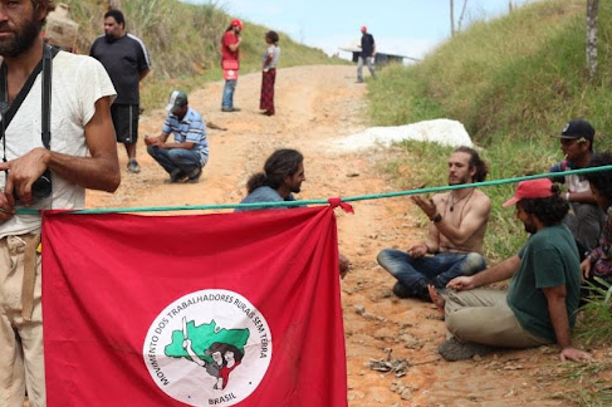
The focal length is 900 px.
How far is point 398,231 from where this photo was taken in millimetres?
8070

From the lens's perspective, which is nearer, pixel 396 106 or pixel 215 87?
pixel 396 106

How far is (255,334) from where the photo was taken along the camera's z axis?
9.48 feet

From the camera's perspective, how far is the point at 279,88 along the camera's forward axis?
761 inches

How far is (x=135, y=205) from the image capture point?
27.1ft

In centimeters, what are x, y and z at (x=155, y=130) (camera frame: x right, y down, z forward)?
(-219, -107, 1299)

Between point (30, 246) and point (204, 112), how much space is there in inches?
504

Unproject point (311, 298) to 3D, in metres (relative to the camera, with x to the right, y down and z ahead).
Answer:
(0.02, 0.31, 2.96)

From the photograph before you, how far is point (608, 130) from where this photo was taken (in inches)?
317

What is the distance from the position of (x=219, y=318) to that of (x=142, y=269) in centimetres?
29

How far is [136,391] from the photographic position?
2.81 m

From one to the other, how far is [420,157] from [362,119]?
13.9ft

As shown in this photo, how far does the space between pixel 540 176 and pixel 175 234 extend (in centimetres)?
147

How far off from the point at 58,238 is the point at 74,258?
83 mm

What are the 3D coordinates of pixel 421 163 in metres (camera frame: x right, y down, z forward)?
(1.27, -0.43, 9.89)

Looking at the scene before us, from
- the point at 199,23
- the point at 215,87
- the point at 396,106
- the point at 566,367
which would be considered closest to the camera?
the point at 566,367

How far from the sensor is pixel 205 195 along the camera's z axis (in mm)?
8728

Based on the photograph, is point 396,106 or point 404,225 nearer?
point 404,225

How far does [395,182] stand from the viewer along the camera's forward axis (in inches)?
372

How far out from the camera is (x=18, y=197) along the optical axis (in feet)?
8.69

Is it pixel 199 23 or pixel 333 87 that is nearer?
pixel 333 87

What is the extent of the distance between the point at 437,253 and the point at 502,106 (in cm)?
583

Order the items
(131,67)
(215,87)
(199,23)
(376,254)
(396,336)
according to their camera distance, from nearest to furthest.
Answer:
1. (396,336)
2. (376,254)
3. (131,67)
4. (215,87)
5. (199,23)
